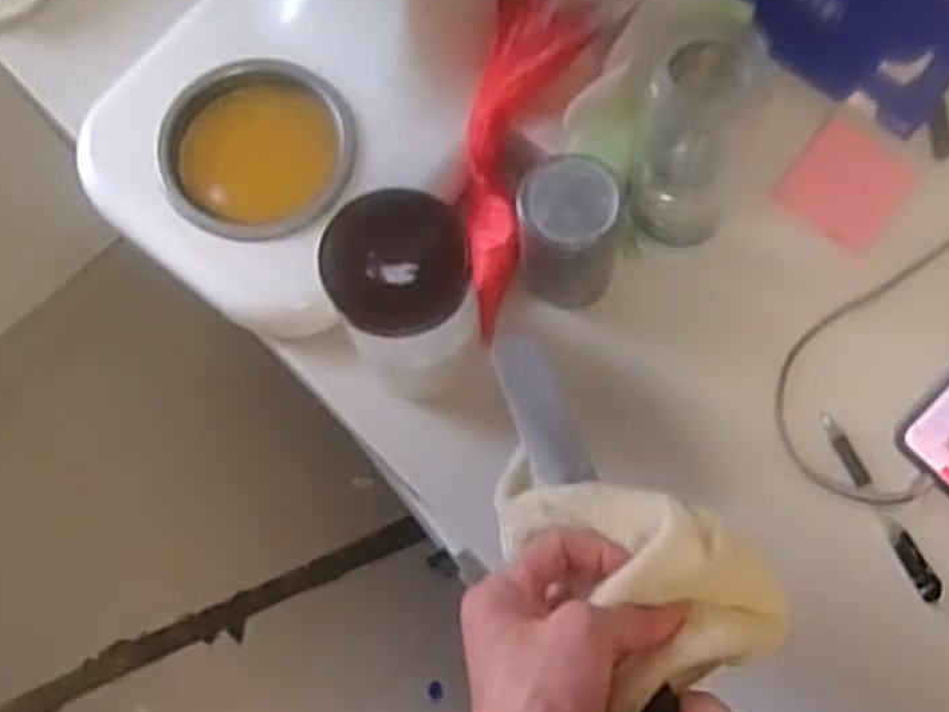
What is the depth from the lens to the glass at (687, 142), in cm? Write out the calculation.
Opposite edges: (709, 37), (668, 248)
Actual span parallel to the image plane ≈ 13.6 cm
Span in the image = sqrt((709 - 668)^2 + (248 - 37)^2) = 215 px
Focal length ≈ 1060 px
Depth = focal length * actual span / span in the image = 1060 * 13.6 / 215 = 67.1 cm
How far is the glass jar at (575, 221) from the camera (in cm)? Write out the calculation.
Opposite edges: (569, 152), (569, 310)
Actual span parallel to the image plane ≈ 10.1 cm
Span in the image = 310 - 152 = 158 px
Depth = focal length * actual span / span in the image = 1060 * 10.1 / 158 = 67.8 cm
